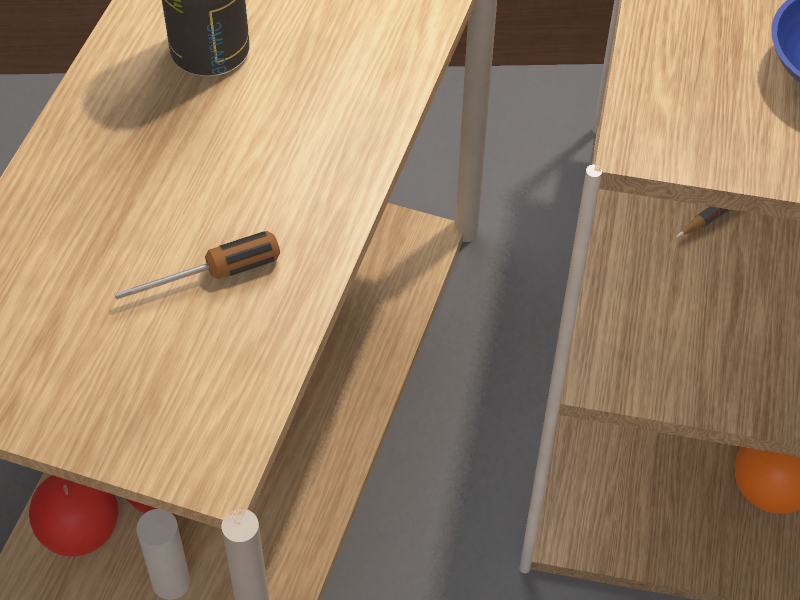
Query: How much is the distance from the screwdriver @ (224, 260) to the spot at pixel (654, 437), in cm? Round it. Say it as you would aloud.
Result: forty-three centimetres
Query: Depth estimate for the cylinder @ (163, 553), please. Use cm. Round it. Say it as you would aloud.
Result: one hundred seven centimetres
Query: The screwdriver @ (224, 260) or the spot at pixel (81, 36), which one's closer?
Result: the screwdriver @ (224, 260)
